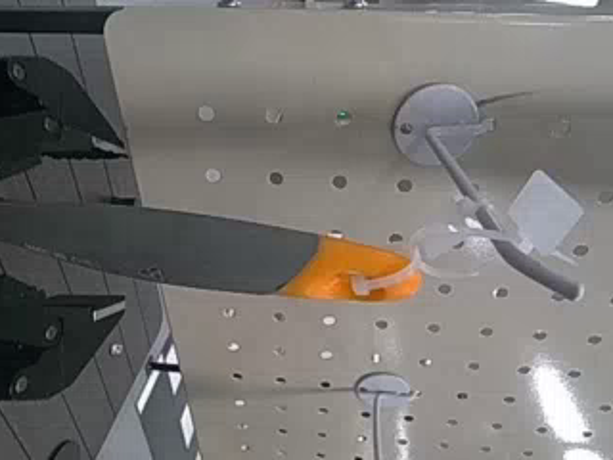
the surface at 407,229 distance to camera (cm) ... 20
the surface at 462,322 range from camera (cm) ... 23
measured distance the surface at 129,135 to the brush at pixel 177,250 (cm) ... 11
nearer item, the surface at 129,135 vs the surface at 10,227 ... surface at 10,227
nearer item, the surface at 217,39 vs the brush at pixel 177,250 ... brush at pixel 177,250
